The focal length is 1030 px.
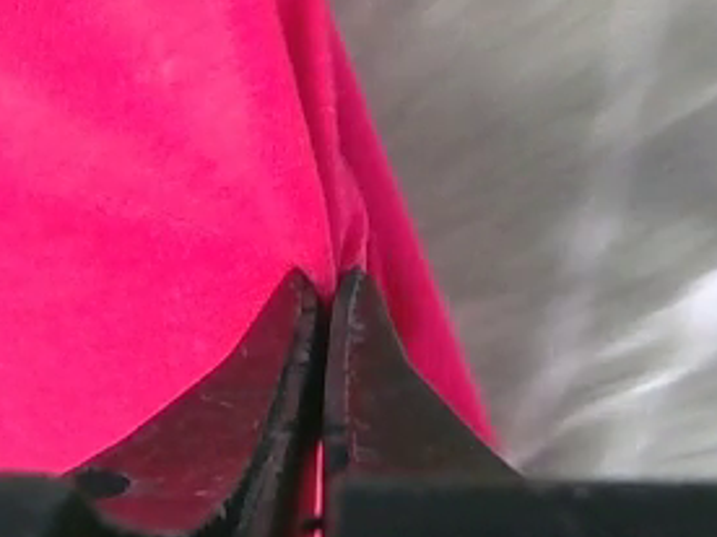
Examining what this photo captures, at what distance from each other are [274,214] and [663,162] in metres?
0.07

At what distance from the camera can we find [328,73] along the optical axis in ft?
0.56

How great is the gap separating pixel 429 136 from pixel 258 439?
107mm

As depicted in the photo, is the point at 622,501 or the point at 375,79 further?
the point at 375,79

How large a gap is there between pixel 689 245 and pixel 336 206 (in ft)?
0.22

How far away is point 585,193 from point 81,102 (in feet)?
0.30

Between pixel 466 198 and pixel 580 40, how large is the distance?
36 millimetres

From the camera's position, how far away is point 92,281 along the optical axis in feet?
0.61

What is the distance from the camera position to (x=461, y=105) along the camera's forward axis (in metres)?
0.18

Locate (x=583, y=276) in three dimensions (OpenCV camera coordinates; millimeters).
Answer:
(42, 1, 194)

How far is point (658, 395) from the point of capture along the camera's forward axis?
0.663ft

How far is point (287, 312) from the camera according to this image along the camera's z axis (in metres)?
0.13

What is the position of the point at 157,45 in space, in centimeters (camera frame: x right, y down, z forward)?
(-3.4, -3.7, 16.8)

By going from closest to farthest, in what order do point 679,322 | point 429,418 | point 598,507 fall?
1. point 598,507
2. point 429,418
3. point 679,322

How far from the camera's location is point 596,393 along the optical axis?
203mm

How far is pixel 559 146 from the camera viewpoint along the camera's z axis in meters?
0.18

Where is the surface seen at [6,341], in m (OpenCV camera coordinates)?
(-0.066, 0.013, 0.194)

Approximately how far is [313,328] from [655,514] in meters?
0.09

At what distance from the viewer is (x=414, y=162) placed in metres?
0.19

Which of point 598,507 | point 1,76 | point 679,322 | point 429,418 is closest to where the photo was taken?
point 598,507

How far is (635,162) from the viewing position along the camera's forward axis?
0.604 feet

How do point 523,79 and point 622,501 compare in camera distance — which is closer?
point 622,501

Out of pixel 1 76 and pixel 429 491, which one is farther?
pixel 1 76
